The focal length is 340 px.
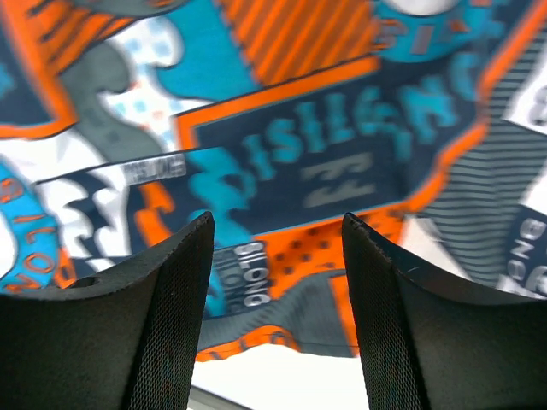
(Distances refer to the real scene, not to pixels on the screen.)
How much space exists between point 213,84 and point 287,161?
7.2 cm

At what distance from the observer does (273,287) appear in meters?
0.257

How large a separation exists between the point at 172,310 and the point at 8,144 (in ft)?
0.756

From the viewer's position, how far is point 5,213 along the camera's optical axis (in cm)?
25.1

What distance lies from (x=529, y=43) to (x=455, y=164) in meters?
0.087

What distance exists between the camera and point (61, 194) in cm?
24.6

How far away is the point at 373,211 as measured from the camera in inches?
9.51

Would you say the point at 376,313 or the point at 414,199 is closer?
the point at 376,313

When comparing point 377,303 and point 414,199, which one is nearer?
point 377,303

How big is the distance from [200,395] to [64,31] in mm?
296

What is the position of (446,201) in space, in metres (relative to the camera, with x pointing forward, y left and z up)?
(0.241, -0.123, 0.005)

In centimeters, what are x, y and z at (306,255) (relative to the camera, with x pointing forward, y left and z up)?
(25.1, -2.2, -3.6)

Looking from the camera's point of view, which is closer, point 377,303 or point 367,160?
point 377,303

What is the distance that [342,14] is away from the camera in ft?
0.695

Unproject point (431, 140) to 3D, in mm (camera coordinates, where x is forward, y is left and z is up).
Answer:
(230, -106, 46)

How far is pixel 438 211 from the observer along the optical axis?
9.56 inches

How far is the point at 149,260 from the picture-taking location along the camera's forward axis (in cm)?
9.3

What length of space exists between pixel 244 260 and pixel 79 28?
19.4 centimetres

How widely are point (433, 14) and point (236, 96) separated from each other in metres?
0.137

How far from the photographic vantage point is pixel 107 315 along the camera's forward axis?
64 mm

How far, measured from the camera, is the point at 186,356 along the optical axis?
0.369ft
